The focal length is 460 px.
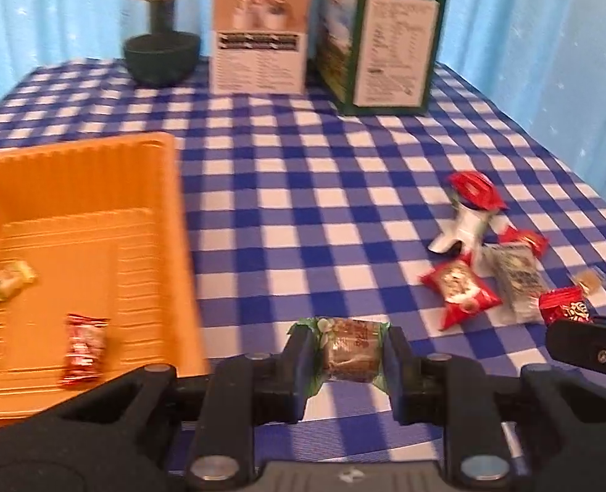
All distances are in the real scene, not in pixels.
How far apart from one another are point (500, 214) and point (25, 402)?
1.486 ft

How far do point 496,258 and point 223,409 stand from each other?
35.1cm

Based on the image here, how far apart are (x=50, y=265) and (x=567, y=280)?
0.47 m

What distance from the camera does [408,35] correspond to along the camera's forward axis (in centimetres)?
53.0

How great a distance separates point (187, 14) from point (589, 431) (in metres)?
0.71

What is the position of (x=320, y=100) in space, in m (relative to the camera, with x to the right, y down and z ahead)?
(0.023, -0.206, 0.633)

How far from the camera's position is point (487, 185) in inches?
17.82

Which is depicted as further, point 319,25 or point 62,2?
point 62,2

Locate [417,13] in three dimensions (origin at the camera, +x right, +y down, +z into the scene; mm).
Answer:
(138, -291, 511)

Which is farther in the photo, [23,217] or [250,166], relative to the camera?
[250,166]

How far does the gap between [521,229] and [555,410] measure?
16.23 inches

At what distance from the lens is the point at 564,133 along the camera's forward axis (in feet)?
2.97

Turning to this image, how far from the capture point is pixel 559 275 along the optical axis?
1.277ft

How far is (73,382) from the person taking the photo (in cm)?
27.4

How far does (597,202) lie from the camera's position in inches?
19.20

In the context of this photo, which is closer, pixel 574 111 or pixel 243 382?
pixel 243 382

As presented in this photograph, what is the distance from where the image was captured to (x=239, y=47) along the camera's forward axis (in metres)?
0.59

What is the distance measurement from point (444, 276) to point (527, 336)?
0.09 meters

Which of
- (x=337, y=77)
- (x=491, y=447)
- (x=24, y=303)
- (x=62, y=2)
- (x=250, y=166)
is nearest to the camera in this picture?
(x=491, y=447)

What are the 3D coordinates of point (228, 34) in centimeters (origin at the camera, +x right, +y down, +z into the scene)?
(-10.7, -28.7, 57.9)

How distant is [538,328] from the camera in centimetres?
34.0

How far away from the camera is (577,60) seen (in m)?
0.79

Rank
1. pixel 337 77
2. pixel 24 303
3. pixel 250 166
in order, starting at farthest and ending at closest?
pixel 337 77 → pixel 250 166 → pixel 24 303
